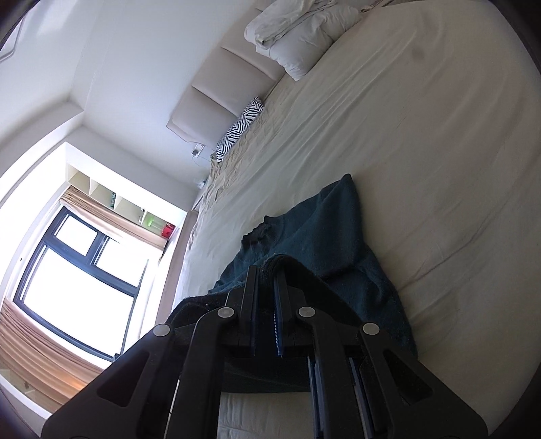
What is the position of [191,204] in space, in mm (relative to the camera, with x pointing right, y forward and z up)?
(-848, 2352, 151)

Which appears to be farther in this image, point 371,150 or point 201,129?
point 201,129

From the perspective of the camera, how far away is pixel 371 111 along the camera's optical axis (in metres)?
0.36

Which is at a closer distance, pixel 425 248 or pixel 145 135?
pixel 425 248

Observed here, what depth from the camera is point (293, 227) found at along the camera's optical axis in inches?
16.90

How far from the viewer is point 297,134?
25.34 inches

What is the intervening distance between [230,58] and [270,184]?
4.755ft

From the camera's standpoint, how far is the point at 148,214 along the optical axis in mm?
2454

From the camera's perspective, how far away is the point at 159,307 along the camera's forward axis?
1.43 m

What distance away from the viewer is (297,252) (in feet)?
1.18

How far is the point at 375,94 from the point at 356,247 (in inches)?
14.21

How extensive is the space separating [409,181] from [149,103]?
2329 millimetres

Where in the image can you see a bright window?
(78, 270)

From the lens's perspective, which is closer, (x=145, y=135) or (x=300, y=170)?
(x=300, y=170)

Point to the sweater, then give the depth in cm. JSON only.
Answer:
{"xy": [321, 236], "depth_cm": 32.5}

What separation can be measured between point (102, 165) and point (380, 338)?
2.68 meters

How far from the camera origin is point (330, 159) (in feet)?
1.39

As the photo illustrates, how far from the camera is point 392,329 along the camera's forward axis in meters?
0.17

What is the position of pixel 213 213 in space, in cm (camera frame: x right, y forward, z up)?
(-25.7, 104.0, 1.9)
